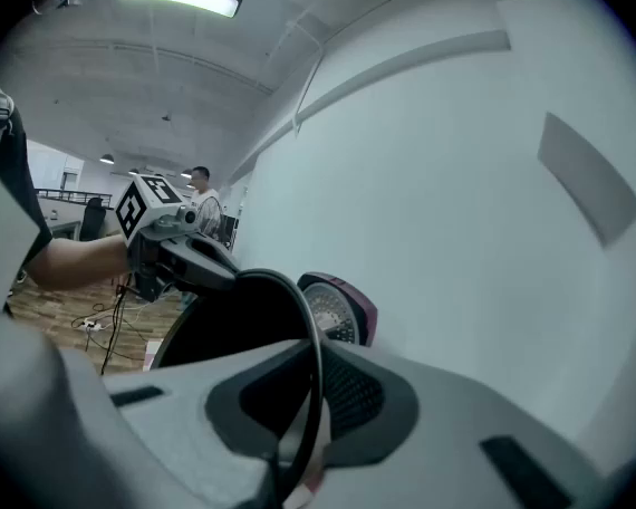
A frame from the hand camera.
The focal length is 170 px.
Find the depth of the spot at pixel column 221, row 250.
22.4 cm.

Find the depth of the spot at pixel column 250, row 234.
146.5 cm.

Find the depth of the spot at pixel column 418, row 152.
40.4 cm.

Find the depth of the spot at pixel column 331, row 255.
62.1 cm.

Find the depth of the spot at pixel column 275, row 256.
99.1 cm.

Find the depth of the spot at pixel column 309, row 145.
90.0 cm.

Could you estimate how far the spot at pixel column 374, row 131 is from the camera?
54.1 cm, roughly.

What's the spatial distance between the spot at pixel column 331, row 255 and the spot at pixel column 309, row 145?
The distance is about 71.1 cm.

